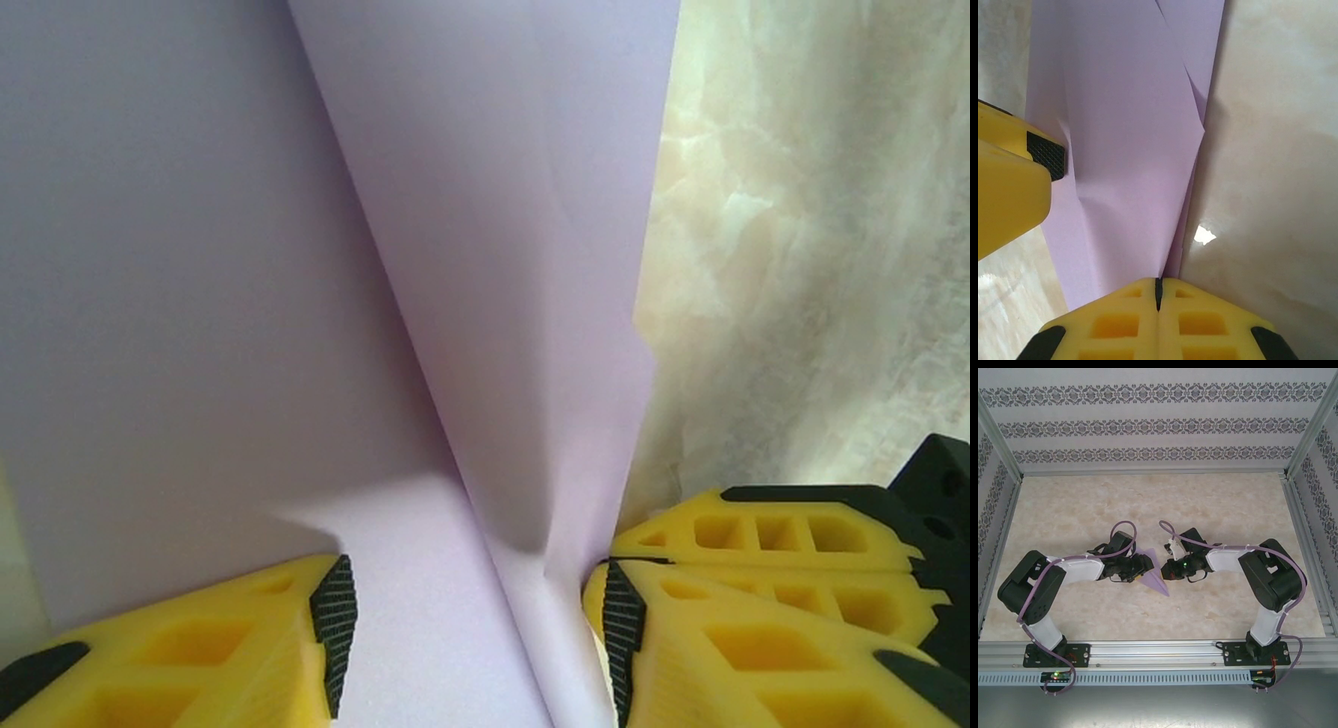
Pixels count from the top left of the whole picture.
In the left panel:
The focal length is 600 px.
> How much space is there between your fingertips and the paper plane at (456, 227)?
2.2 inches
